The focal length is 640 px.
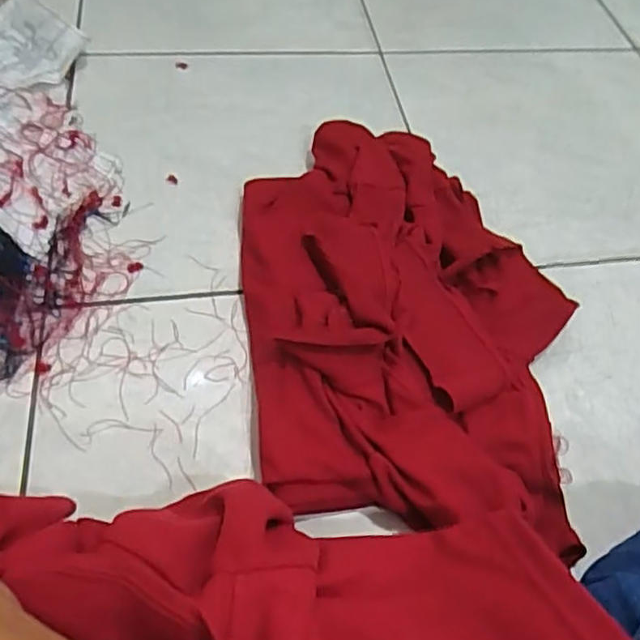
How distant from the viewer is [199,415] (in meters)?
0.55

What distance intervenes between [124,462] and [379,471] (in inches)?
7.95

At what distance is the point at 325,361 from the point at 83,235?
11.25 inches

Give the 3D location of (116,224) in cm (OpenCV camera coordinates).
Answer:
(-20.6, -9.7, 66.4)

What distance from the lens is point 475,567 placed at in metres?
0.36

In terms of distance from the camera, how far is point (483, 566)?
35.7 cm

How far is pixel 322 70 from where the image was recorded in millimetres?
821

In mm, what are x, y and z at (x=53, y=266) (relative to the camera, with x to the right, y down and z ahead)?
(-250, -51, 622)

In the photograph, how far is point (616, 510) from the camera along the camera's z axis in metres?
0.52

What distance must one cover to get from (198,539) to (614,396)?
1.306 feet

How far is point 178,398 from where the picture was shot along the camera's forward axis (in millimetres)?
555

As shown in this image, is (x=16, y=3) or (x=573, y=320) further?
(x=16, y=3)

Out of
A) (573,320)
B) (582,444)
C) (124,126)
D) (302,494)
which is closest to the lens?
(302,494)

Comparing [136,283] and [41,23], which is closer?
[136,283]

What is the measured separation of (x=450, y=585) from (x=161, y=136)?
0.60 metres

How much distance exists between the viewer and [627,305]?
2.025 feet

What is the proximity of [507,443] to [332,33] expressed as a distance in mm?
672

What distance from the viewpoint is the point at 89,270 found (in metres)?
0.62

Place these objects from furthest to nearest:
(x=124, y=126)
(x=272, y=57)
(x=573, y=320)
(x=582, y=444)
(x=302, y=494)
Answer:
(x=272, y=57), (x=124, y=126), (x=573, y=320), (x=582, y=444), (x=302, y=494)

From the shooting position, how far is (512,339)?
56.0 cm

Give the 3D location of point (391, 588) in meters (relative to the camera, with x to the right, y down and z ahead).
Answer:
(0.039, 0.146, 0.351)

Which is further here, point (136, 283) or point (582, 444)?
point (136, 283)

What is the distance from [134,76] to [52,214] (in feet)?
0.88
